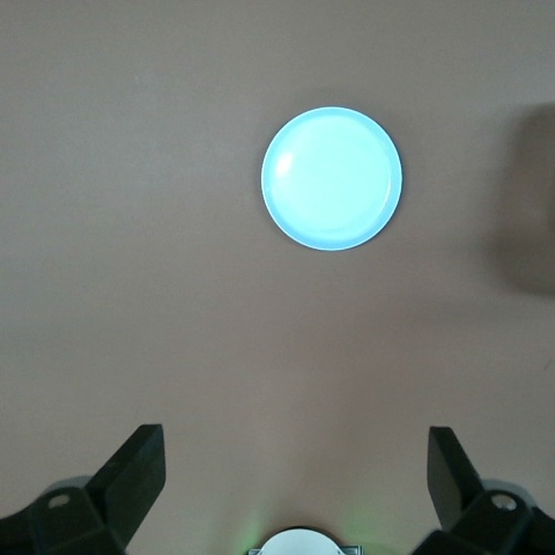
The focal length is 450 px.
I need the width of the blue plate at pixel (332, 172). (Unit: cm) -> 18.6 cm
